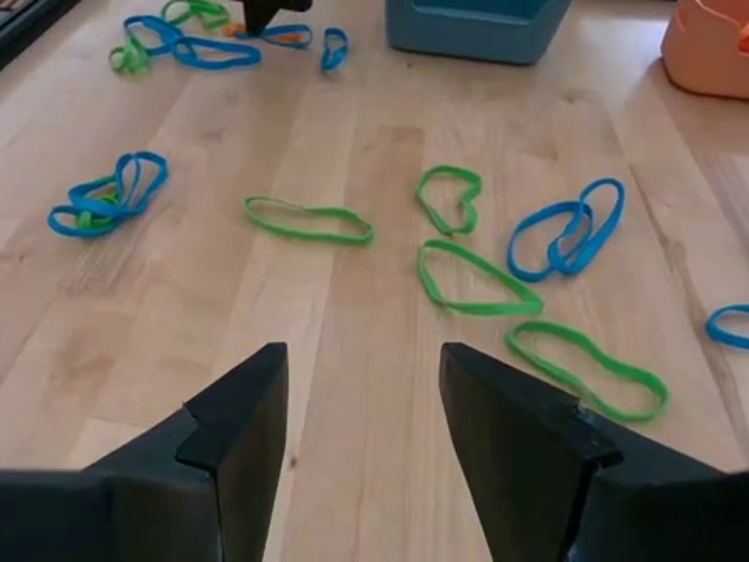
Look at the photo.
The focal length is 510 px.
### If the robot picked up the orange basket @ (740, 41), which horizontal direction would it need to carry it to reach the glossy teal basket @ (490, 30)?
left

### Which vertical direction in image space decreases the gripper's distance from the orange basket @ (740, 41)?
up

